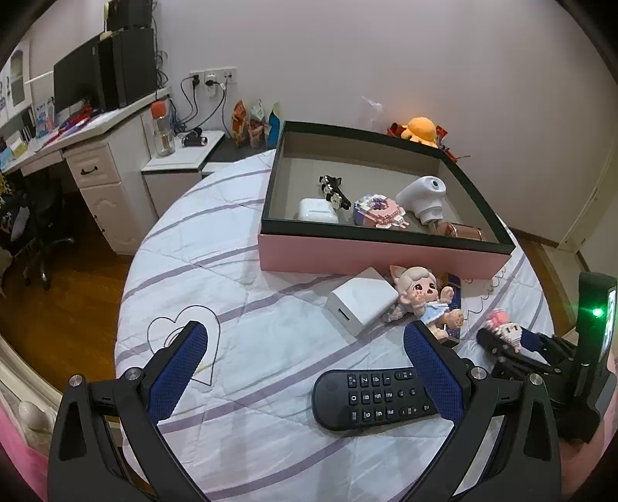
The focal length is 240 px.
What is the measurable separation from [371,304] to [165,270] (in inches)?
7.34

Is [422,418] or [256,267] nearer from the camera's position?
[422,418]

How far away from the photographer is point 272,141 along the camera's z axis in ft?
3.27

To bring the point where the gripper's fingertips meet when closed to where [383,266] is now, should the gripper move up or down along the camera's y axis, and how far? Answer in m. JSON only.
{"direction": "up", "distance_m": 0.024}

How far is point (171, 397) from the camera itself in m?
0.07

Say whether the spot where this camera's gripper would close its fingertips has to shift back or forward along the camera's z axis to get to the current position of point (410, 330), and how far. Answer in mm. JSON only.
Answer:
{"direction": "back", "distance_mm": 33}

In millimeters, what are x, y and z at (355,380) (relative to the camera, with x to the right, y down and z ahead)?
(35, 87, 144)

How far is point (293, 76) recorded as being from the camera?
87.3 centimetres

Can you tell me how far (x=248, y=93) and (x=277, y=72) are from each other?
0.18m

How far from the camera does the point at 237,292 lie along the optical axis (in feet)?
0.64

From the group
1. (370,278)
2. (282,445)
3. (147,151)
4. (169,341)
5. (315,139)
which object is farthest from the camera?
(147,151)

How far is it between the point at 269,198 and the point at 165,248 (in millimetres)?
121

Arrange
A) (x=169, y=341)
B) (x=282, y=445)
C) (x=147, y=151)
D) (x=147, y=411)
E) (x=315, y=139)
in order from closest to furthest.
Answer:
1. (x=147, y=411)
2. (x=282, y=445)
3. (x=169, y=341)
4. (x=315, y=139)
5. (x=147, y=151)

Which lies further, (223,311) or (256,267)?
(256,267)

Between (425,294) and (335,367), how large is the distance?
0.301 feet

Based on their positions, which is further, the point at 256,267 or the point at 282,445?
the point at 256,267

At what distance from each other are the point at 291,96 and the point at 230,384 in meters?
1.16

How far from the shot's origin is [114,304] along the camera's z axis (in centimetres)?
85.8

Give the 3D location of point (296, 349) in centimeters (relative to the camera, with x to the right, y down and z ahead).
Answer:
(-0.5, 7.1, 16.8)

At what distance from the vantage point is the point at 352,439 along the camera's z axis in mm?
124

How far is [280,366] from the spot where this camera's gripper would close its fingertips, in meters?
0.06

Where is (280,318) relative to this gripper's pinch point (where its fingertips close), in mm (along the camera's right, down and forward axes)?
(-18, 16, 54)

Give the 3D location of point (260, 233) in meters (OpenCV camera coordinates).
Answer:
(-0.034, -0.016, 0.184)

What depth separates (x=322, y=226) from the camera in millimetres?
179

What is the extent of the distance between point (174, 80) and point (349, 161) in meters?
1.14

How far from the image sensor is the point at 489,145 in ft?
3.32

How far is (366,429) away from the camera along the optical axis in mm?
129
